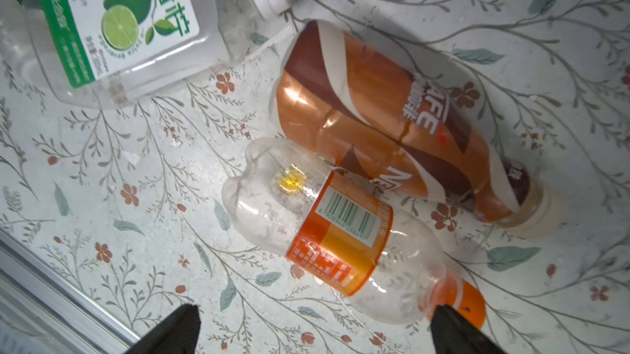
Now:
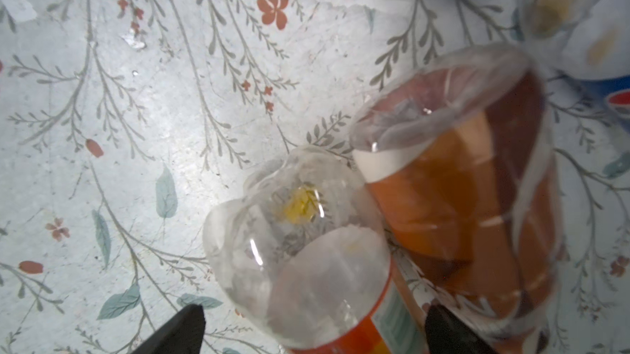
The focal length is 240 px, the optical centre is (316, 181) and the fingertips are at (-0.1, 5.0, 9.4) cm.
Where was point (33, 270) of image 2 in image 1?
[182, 290]
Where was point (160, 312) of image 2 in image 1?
[249, 294]
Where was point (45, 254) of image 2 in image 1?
[183, 278]
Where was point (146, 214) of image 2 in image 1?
[217, 232]
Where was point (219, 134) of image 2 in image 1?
[231, 166]
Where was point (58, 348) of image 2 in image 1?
[209, 337]
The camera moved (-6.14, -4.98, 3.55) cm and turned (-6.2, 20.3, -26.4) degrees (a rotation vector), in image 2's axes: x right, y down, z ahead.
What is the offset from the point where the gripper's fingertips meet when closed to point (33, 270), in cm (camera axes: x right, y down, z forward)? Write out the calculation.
Match in image 1: (182, 290)
Lens distortion: small
Corrected for the turn = (182, 290) rotated by (6.2, -20.3, 26.4) degrees = (-1, 178)
Disparity in y = 178 − 270 = -92 px
Pixels from centre = 178 − 181 = -3 px
Depth = (focal length × move down − pixels from centre × move ahead) ÷ disparity = (240 × (-4.98) − (-3) × 3.55) ÷ (-92) = (-1195.2 − (-10.65)) ÷ (-92) = -1184.55 ÷ (-92) = 12.9 cm
Right of the camera ≈ -15.3 cm
Down from the camera ≈ 4.5 cm
Offset = (right, down, depth) − fingertips = (-15.3, 4.5, 12.9) − (-0.1, 5.0, 9.4) = (-15.2, -0.5, 3.5) cm
Between the fingers? no
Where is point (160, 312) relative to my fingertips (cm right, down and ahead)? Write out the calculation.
Match in image 1: (249, 294)
Lens distortion: small
Corrected for the turn = (249, 294) rotated by (6.2, -20.3, 26.4) degrees = (101, 216)
Disparity in y = 216 − 312 = -96 px
Pixels from centre = 216 − 181 = 35 px
Depth = (focal length × move down − pixels from centre × move ahead) ÷ disparity = (240 × (-4.98) − 35 × 3.55) ÷ (-96) = (-1195.2 − 124.25) ÷ (-96) = -1319.45 ÷ (-96) = 13.7 cm
Right of the camera ≈ -8.9 cm
Down from the camera ≈ 7.0 cm
Offset = (right, down, depth) − fingertips = (-8.9, 7.0, 13.7) − (-0.1, 5.0, 9.4) = (-8.8, 2.0, 4.3) cm
Between the fingers? no
